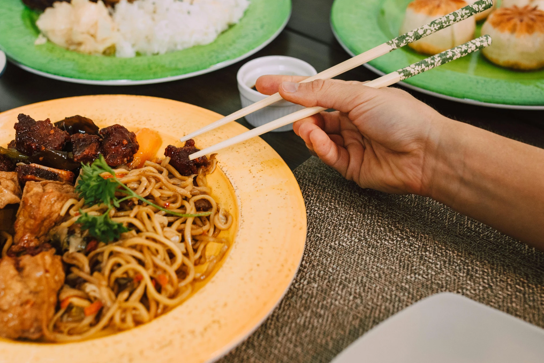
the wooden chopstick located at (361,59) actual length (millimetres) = 220
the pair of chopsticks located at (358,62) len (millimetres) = 215
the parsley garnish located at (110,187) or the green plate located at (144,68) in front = parsley garnish
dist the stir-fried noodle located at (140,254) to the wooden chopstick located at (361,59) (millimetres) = 191
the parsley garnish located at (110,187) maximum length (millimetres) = 82
